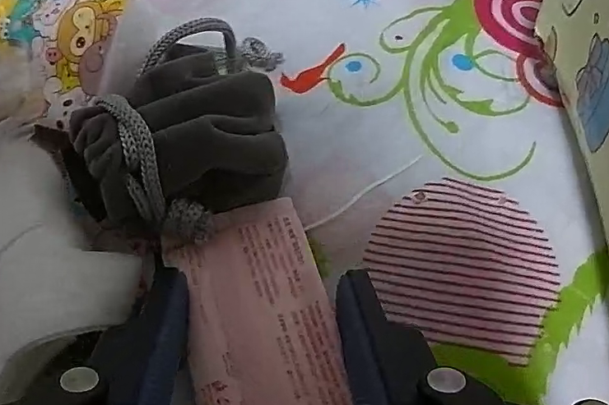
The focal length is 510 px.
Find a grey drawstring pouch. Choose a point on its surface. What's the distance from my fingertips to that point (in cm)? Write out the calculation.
Where the fingertips would meet: pixel (266, 296), depth: about 12.9 cm
Grey drawstring pouch: pixel (185, 148), depth: about 12.8 cm
Forward = object depth - fingertip depth = 12.8 - 12.9 = -0.1 cm
Right of the fingertips: about -2.0 cm
Down from the fingertips: about -3.9 cm
Distance = sqrt(forward^2 + right^2 + down^2) = sqrt((-0.1)^2 + (-2.0)^2 + (-3.9)^2) = 4.4 cm
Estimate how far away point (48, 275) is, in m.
0.119
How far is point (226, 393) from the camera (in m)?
0.111
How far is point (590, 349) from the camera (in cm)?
10.8
